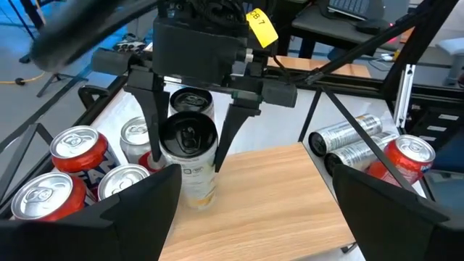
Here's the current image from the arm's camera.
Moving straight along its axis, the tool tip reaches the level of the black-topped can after 10.0 cm.
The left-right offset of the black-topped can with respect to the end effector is 5.1 cm left.
